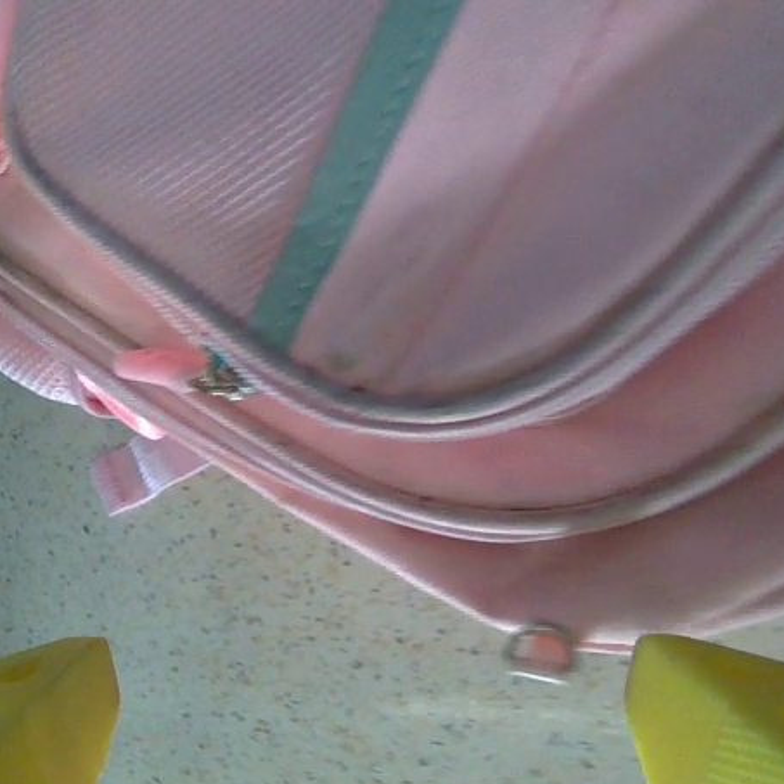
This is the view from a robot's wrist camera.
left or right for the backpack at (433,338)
Right.

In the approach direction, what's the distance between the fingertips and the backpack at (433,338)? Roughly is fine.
4 centimeters.

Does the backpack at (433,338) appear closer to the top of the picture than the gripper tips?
Yes.

